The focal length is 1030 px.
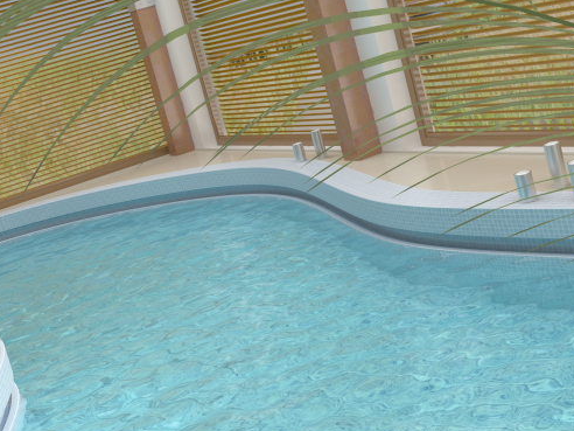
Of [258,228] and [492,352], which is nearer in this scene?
[492,352]

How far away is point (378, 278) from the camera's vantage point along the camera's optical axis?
24.4 feet

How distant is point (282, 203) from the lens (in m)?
11.0

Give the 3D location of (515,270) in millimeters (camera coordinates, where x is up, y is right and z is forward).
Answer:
(-351, 1458, 6865)

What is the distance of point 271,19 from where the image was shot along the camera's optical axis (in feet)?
42.7

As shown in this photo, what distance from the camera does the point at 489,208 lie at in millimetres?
7204

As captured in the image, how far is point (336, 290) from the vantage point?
292 inches

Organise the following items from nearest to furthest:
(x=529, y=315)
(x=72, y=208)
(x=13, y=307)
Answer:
1. (x=529, y=315)
2. (x=13, y=307)
3. (x=72, y=208)

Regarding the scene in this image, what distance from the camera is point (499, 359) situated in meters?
5.50

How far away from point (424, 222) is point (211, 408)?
2.66m

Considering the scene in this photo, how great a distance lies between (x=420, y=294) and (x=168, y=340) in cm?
177

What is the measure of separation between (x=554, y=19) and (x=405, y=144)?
1005 centimetres

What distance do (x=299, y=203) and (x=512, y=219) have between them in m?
3.91

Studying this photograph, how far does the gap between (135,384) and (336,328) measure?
131cm

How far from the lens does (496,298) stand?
6430mm

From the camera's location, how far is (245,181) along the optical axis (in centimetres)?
1189

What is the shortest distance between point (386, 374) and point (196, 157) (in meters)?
9.11

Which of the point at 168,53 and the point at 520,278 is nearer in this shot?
the point at 520,278

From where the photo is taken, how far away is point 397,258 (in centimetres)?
782

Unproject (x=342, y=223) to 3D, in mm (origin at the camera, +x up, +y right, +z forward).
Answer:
(-72, 489, 9370)

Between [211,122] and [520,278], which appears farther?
[211,122]

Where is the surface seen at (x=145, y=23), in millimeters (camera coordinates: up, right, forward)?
(2765, -2043, 14769)

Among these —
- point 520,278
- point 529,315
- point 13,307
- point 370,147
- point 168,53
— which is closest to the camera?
point 529,315
